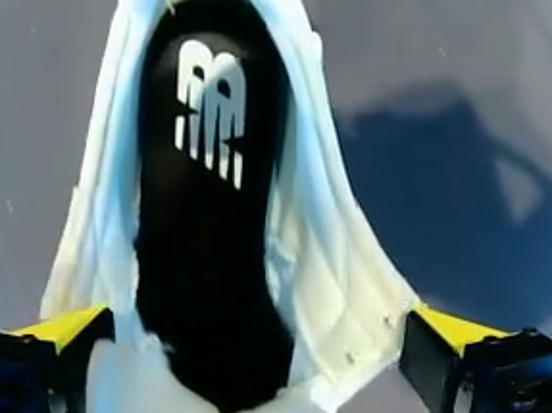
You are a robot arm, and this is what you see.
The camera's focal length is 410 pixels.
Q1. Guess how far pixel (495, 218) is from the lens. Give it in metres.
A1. 0.213 m.

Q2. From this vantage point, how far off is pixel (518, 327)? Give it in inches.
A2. 8.8 in from the camera.

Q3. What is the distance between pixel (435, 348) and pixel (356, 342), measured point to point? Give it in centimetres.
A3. Approximately 3.0 cm.

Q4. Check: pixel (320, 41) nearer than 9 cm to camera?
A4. no

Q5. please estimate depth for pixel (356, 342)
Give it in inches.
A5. 4.5 in.

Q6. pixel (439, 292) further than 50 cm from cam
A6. no

